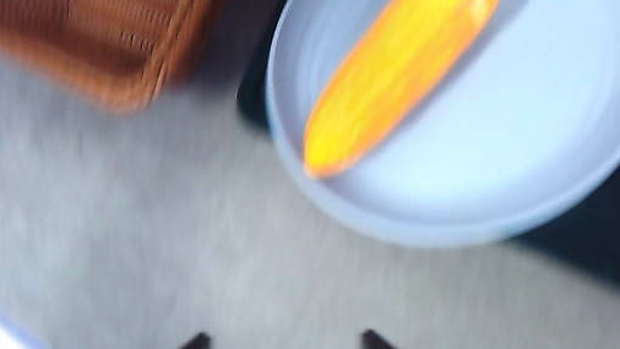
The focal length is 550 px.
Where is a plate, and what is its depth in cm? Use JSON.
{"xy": [567, 108], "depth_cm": 28.0}
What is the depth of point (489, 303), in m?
0.290
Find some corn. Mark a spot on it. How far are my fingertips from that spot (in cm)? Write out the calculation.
Where the fingertips would meet: at (287, 348), depth ≈ 12.3 cm
Corn: at (402, 53), depth ≈ 27.5 cm
Forward = object depth - fingertip depth = 27.5 - 12.3 = 15.2 cm
Right of the fingertips ≈ 5.8 cm
Down from the fingertips ≈ -11.1 cm
Total distance = sqrt(forward^2 + right^2 + down^2) = sqrt(15.2^2 + 5.8^2 + (-11.1)^2) = 19.7 cm
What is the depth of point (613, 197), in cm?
27.1
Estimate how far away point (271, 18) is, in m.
0.364
